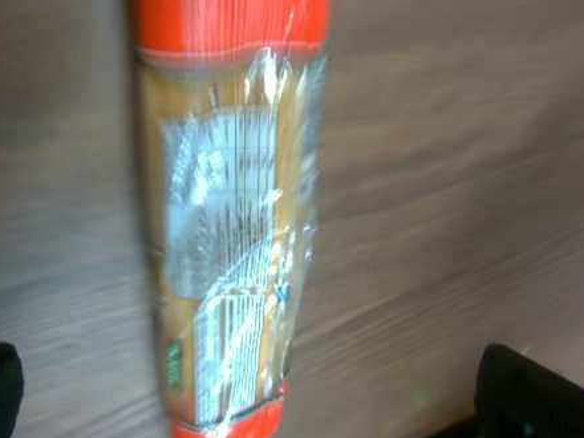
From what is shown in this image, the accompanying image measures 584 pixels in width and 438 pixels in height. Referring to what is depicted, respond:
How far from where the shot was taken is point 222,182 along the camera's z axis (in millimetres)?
171

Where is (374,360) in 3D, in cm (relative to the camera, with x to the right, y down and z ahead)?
(6.2, 10.8, 33.8)

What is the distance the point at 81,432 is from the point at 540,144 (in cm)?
34.8

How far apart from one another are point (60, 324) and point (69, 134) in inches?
3.91

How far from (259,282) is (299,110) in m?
0.078

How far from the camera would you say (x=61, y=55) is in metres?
0.157

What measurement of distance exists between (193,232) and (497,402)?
0.410 feet

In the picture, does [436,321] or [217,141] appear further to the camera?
[436,321]

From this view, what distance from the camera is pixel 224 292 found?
194 millimetres

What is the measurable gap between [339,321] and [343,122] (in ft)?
0.458

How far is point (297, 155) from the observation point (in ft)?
0.607

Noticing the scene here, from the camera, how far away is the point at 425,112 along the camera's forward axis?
9.88 inches

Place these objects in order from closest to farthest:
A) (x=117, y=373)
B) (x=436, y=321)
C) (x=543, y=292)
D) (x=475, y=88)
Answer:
(x=117, y=373) < (x=475, y=88) < (x=436, y=321) < (x=543, y=292)

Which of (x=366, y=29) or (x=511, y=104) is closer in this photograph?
(x=366, y=29)

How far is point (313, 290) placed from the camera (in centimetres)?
27.5

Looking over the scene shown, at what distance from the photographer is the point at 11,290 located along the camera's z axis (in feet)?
0.616

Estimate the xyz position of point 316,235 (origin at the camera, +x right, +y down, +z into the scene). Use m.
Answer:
(0.014, 0.010, 0.256)

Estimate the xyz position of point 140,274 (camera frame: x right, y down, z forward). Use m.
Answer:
(-0.078, 0.028, 0.215)

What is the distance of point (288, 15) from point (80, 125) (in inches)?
3.73

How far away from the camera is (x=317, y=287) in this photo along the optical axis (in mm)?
276

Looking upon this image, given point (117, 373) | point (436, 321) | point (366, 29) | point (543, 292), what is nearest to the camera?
point (366, 29)

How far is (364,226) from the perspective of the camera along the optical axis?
270 millimetres

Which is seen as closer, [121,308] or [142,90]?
[142,90]
